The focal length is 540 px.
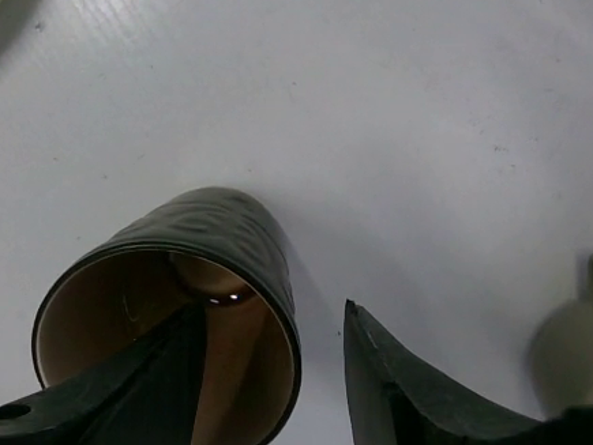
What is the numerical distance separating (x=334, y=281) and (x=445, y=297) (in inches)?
1.72

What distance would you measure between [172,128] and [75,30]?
44mm

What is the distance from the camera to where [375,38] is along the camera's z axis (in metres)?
0.177

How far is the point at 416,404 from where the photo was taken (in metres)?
0.076

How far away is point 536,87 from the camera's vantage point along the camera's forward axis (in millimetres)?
180

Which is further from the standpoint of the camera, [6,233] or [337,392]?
[337,392]

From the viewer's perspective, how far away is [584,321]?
0.188 metres

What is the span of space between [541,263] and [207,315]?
12.8 centimetres

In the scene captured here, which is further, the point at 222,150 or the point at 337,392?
the point at 337,392

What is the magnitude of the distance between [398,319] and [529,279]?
0.170 feet

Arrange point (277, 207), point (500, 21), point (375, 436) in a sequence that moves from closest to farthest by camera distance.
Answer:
point (375, 436) < point (500, 21) < point (277, 207)

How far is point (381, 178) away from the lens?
0.193 meters

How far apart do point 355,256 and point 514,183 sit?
0.063 meters

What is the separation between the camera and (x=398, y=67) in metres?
0.180

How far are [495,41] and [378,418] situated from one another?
0.461 feet

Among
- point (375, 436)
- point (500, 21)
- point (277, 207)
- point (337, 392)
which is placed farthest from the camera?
point (337, 392)

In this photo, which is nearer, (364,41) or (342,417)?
(364,41)

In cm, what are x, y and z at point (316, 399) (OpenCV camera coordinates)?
(0.9, 7.6, 22.7)

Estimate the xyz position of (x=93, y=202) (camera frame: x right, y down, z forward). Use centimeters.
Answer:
(-7.6, -0.8, 20.0)

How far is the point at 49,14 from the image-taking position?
17.7 centimetres

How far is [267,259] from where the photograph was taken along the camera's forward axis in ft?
0.503

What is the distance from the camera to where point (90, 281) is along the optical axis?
0.470 feet

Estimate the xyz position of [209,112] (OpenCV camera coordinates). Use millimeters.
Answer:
(-30, -38, 187)
